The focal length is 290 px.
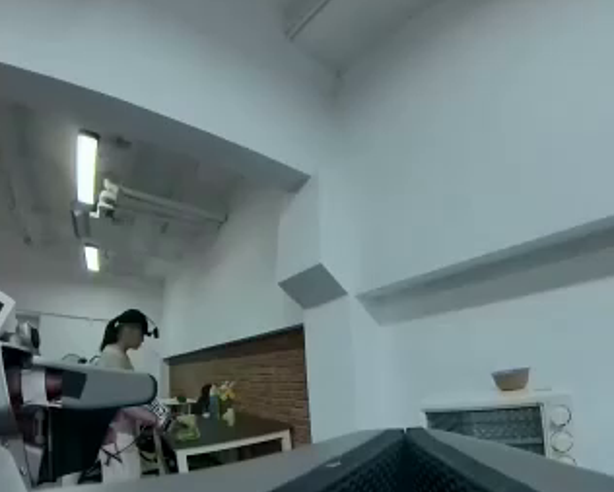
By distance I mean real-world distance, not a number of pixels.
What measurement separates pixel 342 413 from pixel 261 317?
1.183m

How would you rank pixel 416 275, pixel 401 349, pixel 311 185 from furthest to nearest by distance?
pixel 311 185
pixel 401 349
pixel 416 275

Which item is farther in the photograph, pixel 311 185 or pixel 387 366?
pixel 311 185

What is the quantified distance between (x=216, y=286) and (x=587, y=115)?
3.449 m

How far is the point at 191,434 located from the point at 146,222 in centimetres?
364.8

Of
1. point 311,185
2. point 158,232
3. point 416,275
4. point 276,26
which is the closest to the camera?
point 416,275

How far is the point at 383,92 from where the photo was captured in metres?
1.625

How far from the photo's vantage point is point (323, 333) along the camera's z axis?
1516mm

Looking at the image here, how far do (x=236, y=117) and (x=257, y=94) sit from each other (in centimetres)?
25.1

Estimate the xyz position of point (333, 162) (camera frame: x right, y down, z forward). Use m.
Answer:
(0.136, -0.479, 1.697)

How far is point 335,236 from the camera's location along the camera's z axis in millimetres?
1485

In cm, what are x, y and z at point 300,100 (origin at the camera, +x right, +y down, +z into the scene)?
(-7.8, -91.5, 185.0)

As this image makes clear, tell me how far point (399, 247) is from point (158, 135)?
4.218 feet

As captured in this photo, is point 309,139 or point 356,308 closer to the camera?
point 356,308

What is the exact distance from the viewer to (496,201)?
2.928 ft

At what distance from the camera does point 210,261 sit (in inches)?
148.62

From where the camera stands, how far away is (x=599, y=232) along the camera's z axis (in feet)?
2.146

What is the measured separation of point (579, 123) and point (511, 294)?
0.675m

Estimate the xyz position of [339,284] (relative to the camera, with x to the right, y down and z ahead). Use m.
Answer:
(0.149, 0.186, 1.415)

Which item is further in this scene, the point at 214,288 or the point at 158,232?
the point at 158,232

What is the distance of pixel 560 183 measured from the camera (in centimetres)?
70.6

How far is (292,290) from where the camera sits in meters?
1.667

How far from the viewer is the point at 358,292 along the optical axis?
4.578 ft
